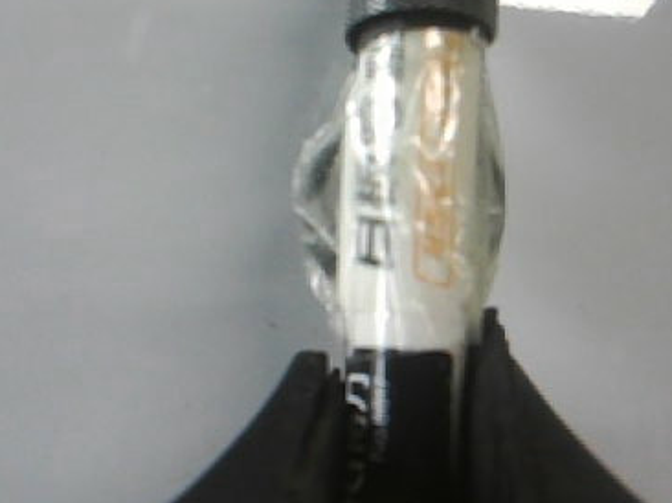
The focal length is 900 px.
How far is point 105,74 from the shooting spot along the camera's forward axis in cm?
14.2

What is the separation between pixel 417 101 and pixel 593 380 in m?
0.07

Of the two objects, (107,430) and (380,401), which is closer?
(380,401)

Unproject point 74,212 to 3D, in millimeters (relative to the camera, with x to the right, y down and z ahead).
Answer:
(-41, -6, 146)

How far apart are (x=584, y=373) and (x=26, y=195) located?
97 mm

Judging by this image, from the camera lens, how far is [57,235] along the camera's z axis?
5.78 inches

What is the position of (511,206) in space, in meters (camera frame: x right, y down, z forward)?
(0.029, -0.008, 0.149)

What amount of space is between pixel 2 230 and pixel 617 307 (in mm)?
102

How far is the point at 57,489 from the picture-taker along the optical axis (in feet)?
0.51

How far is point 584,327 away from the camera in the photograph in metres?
0.15

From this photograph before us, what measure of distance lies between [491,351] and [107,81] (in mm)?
73

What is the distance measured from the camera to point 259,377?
153 mm

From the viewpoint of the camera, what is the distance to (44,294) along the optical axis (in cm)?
14.9

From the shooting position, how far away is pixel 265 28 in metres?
0.14

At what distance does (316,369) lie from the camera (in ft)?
0.38

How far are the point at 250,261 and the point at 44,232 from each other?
0.106ft

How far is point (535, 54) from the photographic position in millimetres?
144

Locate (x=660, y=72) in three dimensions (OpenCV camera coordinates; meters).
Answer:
(0.054, -0.030, 0.145)

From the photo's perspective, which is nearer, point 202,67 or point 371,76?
point 371,76

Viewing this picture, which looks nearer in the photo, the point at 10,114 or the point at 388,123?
the point at 388,123
